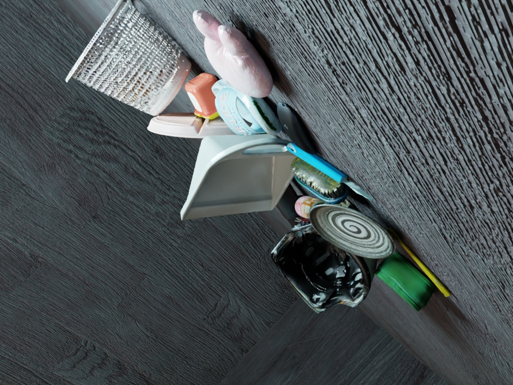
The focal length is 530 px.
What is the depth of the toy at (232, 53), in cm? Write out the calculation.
Edges: (197, 9), (261, 97)
Real span across the line of sight ≈ 15.7 cm
Span in pixels = √((261 - 197)² + (97 - 9)²) = 109 px
Distance = focal length × real span / span in pixels = 530 × 15.7 / 109 = 76.3 cm
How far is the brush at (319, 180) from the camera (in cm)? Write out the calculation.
Edges: (291, 168), (345, 200)
Real span across the line of sight ≈ 12.0 cm
Span in pixels = √((345 - 291)² + (200 - 168)²) = 63 px
Distance = focal length × real span / span in pixels = 530 × 12.0 / 63 = 101.0 cm
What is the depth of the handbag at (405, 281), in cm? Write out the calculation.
Edges: (383, 260), (429, 300)
Real span across the line of sight ≈ 13.2 cm
Span in pixels = √((429 - 383)² + (300 - 260)²) = 61 px
Distance = focal length × real span / span in pixels = 530 × 13.2 / 61 = 114.7 cm
